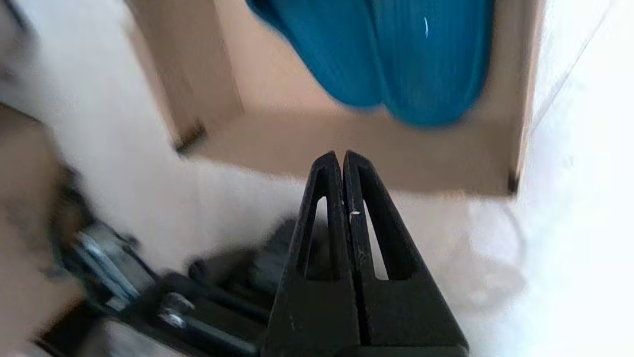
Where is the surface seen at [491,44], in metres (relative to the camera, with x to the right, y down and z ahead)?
(0.143, -0.111, 0.314)

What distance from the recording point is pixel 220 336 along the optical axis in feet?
1.168

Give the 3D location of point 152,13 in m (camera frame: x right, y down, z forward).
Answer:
(-0.160, -0.160, 0.366)

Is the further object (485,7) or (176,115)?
(176,115)

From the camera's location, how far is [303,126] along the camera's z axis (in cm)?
41.9

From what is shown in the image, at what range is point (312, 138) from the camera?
39.4 centimetres

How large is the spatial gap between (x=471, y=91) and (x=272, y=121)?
218 mm

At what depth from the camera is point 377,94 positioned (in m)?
0.372

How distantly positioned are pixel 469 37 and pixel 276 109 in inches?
8.99

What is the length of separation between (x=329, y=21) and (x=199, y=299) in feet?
1.020

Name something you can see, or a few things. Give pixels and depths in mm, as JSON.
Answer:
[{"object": "shoes", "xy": [379, 39], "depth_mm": 340}]

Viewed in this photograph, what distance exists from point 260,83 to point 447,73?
0.217m

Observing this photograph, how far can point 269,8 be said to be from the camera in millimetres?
356

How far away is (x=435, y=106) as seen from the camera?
350 millimetres

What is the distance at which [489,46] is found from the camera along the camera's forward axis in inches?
12.24

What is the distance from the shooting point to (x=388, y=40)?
33.7 centimetres
